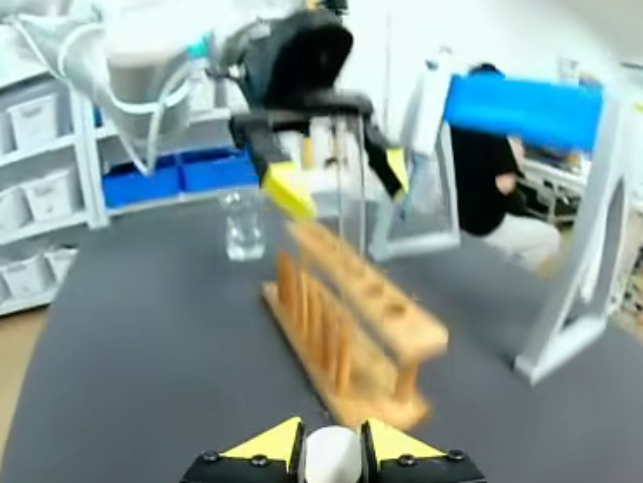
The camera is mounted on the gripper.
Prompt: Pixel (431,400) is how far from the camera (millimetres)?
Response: 276 mm

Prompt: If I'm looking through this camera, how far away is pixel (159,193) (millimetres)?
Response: 1749 mm

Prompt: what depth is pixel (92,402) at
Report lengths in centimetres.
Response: 26.6 cm

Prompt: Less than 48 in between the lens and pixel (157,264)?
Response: Yes

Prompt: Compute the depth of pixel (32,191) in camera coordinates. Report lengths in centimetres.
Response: 146.0 cm

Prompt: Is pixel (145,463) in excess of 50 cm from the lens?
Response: No

